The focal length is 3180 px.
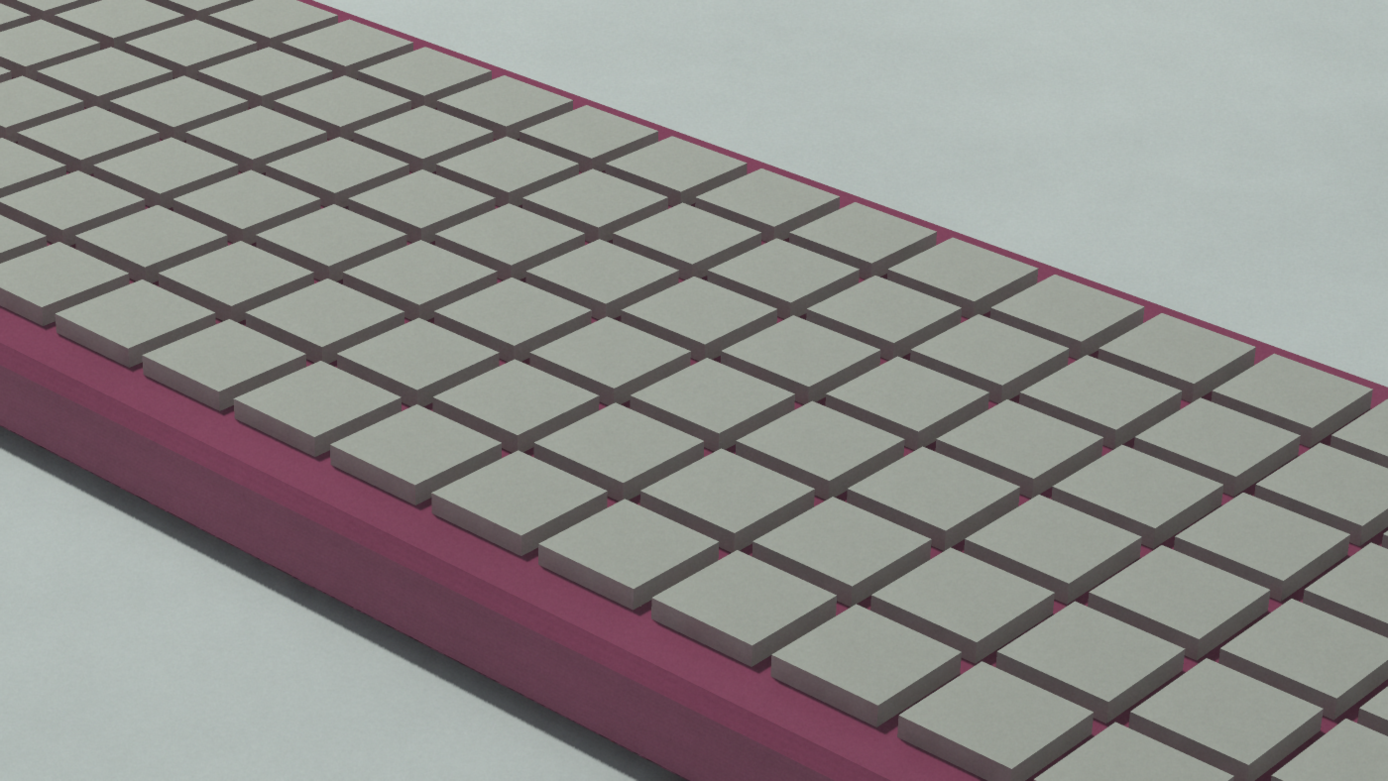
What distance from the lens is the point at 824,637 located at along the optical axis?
379mm

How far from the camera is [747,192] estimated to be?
49.6cm

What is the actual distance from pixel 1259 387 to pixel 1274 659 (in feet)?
0.237

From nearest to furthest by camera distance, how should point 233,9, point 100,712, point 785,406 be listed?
point 100,712, point 785,406, point 233,9

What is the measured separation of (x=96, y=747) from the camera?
38.4 cm

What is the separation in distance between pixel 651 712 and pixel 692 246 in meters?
0.116

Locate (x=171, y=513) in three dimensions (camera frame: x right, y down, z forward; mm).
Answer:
(-72, 17, 435)

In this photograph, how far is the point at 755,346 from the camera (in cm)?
44.8

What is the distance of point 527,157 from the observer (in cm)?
50.7

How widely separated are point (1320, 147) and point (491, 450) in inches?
8.09

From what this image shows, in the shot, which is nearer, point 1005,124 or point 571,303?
point 571,303

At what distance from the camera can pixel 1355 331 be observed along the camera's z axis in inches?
19.55

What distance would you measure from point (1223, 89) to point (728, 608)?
0.238 m

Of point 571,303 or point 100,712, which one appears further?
point 571,303

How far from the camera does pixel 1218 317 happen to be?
500 mm

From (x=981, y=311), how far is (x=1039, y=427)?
4.1cm

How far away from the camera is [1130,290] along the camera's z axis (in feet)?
1.666

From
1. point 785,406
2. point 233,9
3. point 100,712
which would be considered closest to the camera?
point 100,712

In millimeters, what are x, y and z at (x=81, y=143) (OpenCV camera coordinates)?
(-98, -40, 507)

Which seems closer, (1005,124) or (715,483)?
(715,483)

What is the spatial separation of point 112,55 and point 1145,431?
0.206 meters

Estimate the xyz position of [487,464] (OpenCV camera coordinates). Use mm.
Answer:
(-27, 10, 420)

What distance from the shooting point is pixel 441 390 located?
0.438 metres
